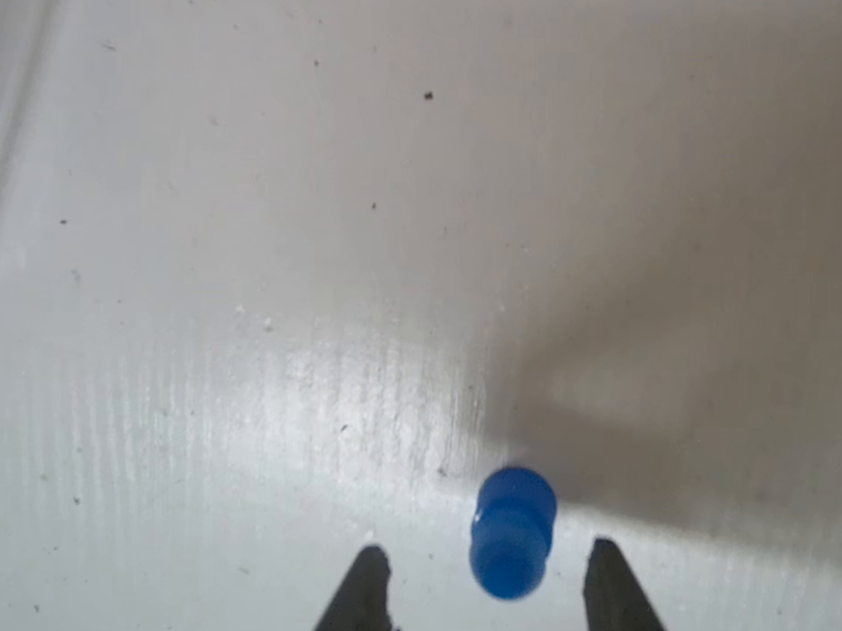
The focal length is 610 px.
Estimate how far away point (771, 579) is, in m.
0.121
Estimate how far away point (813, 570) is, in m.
0.119
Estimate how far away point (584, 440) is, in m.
0.124
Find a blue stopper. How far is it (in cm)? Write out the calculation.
Position in the image: (516, 497)
Edge pixels: (502, 598), (521, 468)
Size in the image = sqrt((521 - 502)^2 + (598 - 468)^2) = 131 px
Actual size ≈ 2.4 cm
Distance from the camera = focal length * actual size / size in the image = 610 * 2.4 / 131 = 11.2 cm
